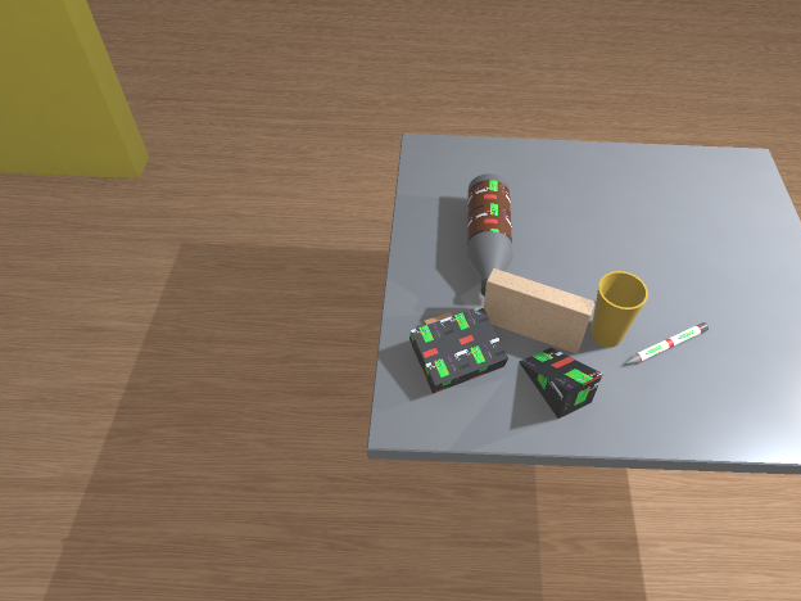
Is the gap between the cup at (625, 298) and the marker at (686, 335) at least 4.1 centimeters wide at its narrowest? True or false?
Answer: False
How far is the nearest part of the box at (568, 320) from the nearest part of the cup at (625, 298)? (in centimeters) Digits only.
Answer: 0.7
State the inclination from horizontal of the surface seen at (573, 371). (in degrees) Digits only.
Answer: 37
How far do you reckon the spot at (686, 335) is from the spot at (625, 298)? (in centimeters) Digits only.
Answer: 11.0
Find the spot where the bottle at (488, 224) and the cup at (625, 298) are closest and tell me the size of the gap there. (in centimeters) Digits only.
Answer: 13.7
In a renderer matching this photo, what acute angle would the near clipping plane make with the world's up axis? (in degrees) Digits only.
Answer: 52
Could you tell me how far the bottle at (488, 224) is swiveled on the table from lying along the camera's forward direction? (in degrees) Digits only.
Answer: 6
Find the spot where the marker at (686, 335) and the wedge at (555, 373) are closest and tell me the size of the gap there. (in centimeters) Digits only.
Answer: 7.8
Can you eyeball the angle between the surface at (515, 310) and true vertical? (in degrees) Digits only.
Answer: 0
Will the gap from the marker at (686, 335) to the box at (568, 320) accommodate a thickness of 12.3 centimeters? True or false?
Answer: False
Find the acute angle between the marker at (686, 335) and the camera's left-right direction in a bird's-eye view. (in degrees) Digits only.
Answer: 25
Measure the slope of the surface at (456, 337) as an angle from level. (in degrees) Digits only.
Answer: 12
